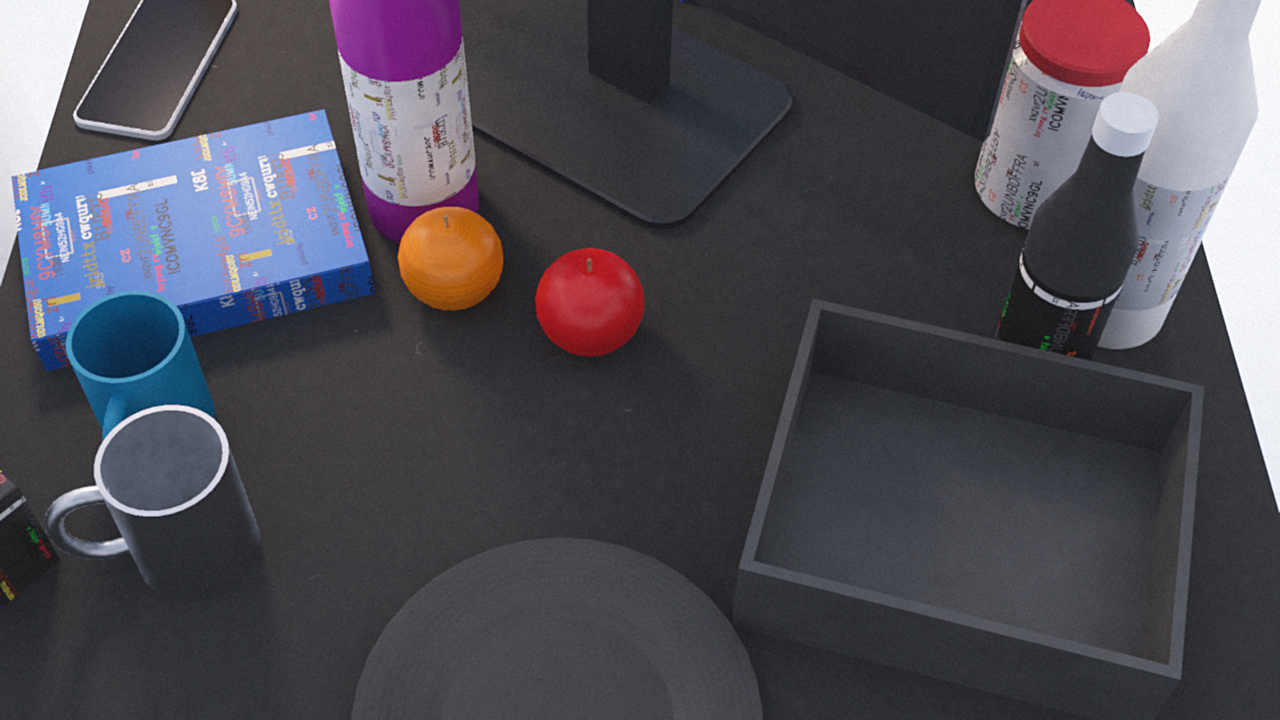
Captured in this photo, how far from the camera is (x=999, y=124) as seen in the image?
102.7cm

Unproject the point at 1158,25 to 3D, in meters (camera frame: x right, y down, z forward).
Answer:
(0.710, -0.458, 2.144)

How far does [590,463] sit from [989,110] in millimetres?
317

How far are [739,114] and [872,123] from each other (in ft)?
0.320

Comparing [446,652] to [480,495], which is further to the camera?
[480,495]

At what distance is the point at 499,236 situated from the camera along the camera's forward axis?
1.062 m

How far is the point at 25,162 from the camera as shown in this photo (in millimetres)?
1520

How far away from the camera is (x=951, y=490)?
943 mm

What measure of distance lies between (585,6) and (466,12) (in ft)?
0.300

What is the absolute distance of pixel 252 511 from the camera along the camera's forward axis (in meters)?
0.913

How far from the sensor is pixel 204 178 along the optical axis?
1046mm

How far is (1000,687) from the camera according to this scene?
861 mm

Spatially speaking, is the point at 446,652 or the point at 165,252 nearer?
the point at 446,652

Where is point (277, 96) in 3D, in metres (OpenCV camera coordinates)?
(-0.263, -0.191, 1.138)

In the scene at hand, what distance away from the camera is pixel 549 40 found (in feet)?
3.816

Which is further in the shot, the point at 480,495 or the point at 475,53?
the point at 475,53

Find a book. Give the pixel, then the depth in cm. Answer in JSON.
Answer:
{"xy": [193, 230], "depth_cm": 101.9}

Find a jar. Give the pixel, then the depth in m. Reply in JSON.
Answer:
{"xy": [1055, 98], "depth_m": 0.971}

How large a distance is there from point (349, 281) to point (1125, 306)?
1.617 feet
